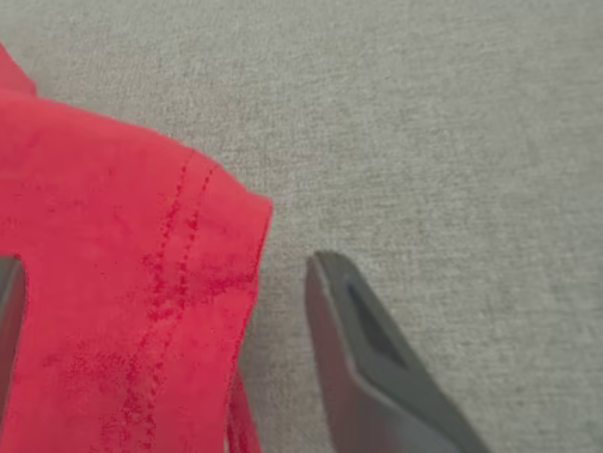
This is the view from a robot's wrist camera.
Input: Range to the spot at pixel (429,450)?
Output: 7.7 cm
Input: Estimate the distance that separates the spot at pixel (257,83) and the spot at pixel (524,300).
Output: 10.5 cm
Input: Distance from camera to the spot at pixel (467,124): does it exceed 9.2 cm? Return a boolean.
Output: true
